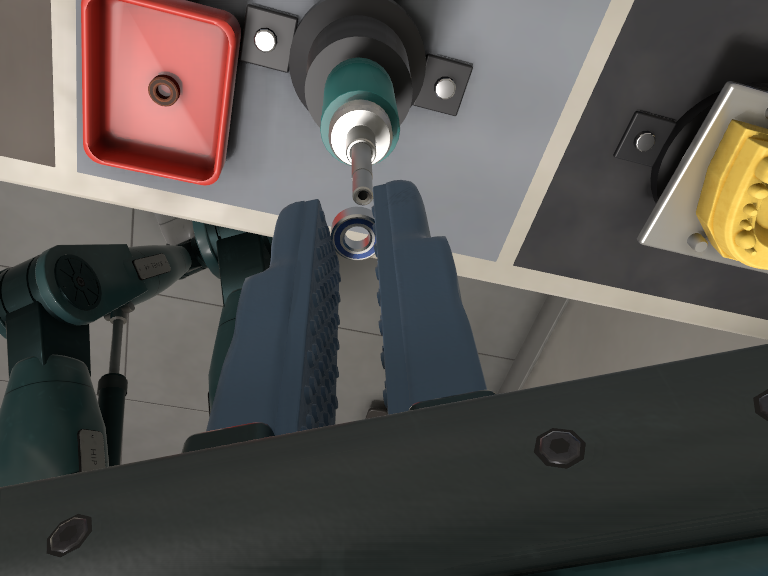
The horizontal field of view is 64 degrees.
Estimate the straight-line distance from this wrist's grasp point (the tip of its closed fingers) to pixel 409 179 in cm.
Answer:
16.5

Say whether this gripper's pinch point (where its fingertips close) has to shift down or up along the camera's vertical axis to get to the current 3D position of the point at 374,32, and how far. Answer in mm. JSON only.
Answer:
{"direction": "up", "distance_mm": 83}

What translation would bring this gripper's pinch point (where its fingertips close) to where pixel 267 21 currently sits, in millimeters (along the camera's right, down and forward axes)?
(-43, -99, 111)

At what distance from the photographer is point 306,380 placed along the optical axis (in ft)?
0.322

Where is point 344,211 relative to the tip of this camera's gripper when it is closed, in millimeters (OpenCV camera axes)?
(-3, -4, -1)

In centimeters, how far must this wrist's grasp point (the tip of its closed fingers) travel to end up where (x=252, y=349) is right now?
5.7

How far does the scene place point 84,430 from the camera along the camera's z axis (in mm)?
672

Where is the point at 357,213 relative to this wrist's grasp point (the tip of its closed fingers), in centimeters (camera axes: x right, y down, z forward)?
(0.1, -0.3, -0.4)

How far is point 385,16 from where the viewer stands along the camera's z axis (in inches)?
10.10

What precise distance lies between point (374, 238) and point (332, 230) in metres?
0.010

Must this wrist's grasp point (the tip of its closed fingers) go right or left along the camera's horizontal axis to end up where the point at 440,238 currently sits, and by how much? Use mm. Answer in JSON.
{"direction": "right", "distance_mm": 18}

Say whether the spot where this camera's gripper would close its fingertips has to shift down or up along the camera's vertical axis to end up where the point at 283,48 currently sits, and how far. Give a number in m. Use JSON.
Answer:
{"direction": "up", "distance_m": 0.090}

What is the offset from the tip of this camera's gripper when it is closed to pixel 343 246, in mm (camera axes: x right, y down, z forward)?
(-3, 5, 0)

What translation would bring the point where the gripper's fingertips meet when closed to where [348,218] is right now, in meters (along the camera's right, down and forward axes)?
(-0.001, -0.002, -0.004)

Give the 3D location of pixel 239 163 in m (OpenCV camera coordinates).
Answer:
(-0.071, -0.061, 0.302)

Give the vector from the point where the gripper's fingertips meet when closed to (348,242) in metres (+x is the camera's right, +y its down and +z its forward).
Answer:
(-0.002, 0.004, 0.002)

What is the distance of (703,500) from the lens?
0.052 metres

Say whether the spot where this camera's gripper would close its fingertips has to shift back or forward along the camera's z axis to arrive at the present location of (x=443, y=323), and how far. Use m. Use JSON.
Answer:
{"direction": "back", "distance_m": 0.054}

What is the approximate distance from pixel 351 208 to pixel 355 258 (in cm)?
1.3
